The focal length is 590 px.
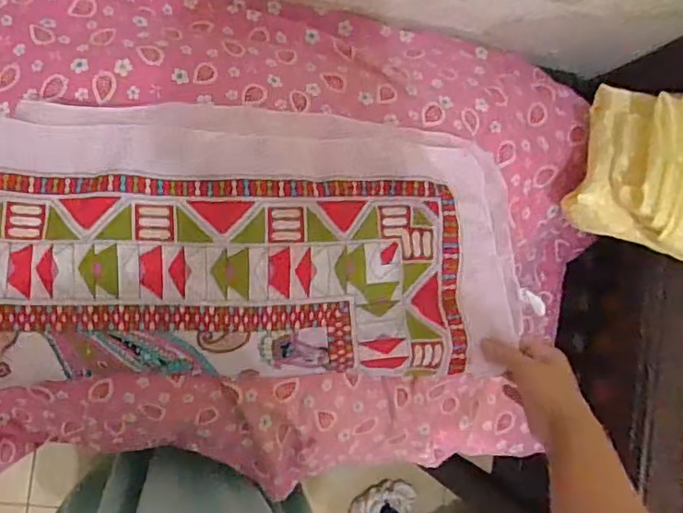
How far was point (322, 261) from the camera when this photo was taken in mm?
539

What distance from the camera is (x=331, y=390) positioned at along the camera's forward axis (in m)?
0.608

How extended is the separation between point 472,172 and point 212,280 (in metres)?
0.278

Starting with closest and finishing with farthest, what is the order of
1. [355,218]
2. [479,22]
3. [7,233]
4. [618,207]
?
1. [7,233]
2. [355,218]
3. [618,207]
4. [479,22]

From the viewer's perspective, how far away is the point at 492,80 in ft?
2.316

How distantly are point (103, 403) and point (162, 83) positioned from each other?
319mm

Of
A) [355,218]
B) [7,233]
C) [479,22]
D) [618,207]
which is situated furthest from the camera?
[479,22]

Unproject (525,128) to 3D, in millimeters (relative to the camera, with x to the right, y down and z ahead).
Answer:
(201, -142, 687)

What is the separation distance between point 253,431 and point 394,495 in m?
0.667

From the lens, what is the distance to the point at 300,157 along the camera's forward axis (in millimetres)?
534

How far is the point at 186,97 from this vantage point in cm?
56.1

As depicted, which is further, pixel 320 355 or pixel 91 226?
pixel 320 355

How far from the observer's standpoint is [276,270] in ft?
1.720

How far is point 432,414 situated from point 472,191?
10.91 inches

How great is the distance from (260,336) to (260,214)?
4.29 inches

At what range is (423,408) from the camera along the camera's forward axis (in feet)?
2.176

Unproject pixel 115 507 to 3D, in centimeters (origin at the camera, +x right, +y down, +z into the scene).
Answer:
(-23.3, 25.8, 58.4)

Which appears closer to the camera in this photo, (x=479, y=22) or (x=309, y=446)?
(x=309, y=446)

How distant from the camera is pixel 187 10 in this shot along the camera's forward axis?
2.158 feet

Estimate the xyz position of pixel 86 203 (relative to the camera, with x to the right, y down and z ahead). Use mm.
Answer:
(-222, -46, 487)

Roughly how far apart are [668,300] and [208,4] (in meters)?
0.591

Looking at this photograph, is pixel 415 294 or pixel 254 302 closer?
pixel 254 302

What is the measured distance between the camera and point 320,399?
607 mm
